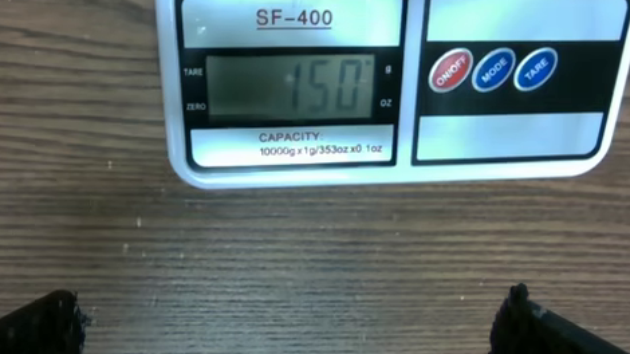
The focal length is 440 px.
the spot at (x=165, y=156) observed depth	15.0 cm
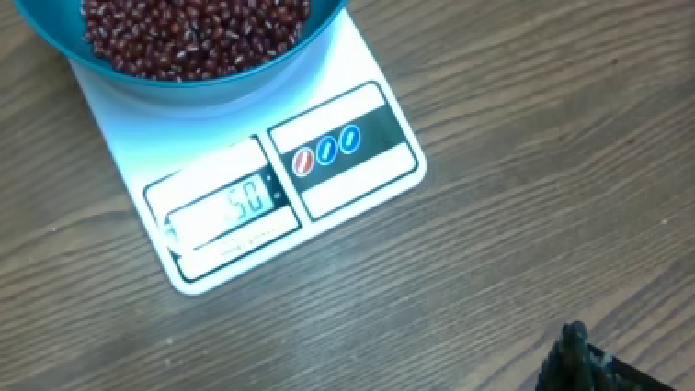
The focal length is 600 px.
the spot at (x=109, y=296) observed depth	30.9 cm
